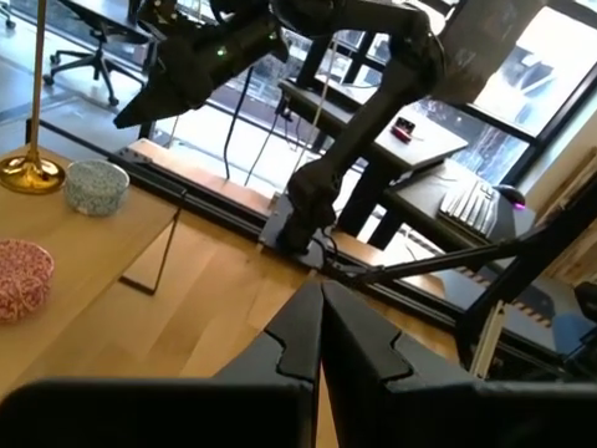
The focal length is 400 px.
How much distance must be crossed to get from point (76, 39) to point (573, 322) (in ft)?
11.946

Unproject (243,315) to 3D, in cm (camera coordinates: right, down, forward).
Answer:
(-8.2, 13.4, 58.7)

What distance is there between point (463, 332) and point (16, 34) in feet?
12.022

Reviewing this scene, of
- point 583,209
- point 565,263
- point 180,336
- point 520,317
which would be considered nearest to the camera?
point 180,336

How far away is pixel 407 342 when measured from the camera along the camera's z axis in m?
0.071

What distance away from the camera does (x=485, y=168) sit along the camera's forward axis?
11.549 feet

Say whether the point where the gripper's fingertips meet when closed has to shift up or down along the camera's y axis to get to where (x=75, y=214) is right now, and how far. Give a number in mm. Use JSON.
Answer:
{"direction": "up", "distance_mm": 30}

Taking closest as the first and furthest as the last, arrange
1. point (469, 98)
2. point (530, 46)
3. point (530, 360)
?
point (530, 360), point (469, 98), point (530, 46)

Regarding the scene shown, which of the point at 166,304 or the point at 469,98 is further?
the point at 469,98

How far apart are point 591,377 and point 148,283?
810 mm

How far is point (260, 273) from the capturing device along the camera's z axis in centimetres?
67.8

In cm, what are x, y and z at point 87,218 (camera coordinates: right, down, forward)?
(-21.8, -0.6, 40.3)

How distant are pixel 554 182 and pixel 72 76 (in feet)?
11.768

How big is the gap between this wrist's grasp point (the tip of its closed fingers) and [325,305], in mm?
21

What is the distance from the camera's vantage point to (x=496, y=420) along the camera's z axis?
3.6 cm

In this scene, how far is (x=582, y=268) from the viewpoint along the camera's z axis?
3.383 meters

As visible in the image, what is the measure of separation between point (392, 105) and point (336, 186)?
15.4cm

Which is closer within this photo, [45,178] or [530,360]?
[45,178]

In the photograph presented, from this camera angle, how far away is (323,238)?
797 millimetres

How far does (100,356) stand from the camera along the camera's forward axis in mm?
445

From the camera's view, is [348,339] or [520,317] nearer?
[348,339]

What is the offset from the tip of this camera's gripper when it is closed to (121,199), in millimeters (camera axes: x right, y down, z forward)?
(-189, -45, 299)

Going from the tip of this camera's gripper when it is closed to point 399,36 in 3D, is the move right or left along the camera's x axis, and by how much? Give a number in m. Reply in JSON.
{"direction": "right", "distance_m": 0.134}

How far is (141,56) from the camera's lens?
10.341 feet

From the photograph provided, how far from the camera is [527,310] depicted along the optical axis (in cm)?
283.2

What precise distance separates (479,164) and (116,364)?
142.43 inches

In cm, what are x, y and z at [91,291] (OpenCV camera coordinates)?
(-17.8, 5.8, 33.5)
